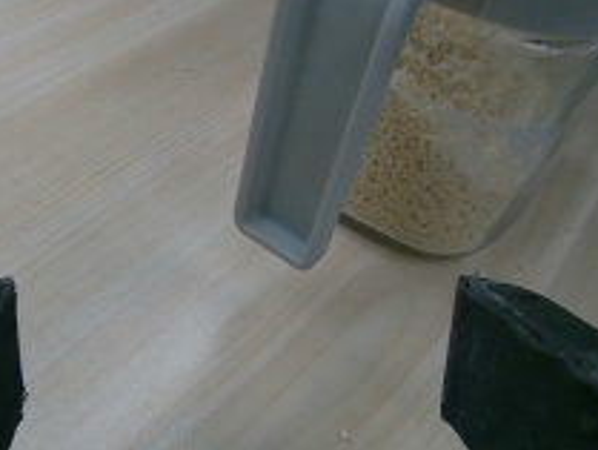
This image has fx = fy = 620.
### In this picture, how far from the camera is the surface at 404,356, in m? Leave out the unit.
0.158

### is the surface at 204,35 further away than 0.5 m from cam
no

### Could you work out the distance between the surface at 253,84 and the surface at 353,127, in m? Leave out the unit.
0.112

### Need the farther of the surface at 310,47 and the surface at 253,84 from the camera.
surface at 253,84

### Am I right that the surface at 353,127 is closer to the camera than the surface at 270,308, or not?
yes

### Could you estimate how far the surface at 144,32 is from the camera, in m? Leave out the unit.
0.231

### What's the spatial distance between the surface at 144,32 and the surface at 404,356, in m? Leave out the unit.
0.152

